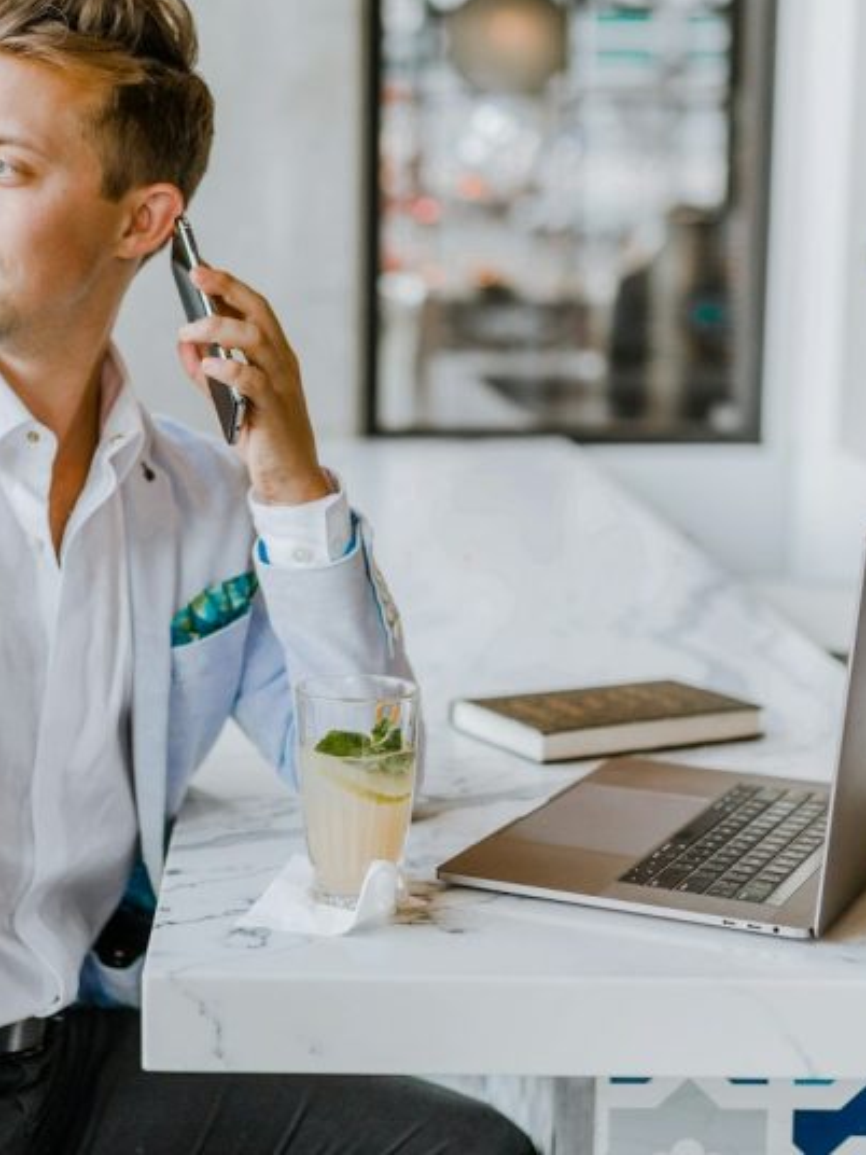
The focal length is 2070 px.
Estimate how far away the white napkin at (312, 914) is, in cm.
130.1
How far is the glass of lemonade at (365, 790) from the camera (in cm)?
133.8
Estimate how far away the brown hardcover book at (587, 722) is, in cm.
174.4
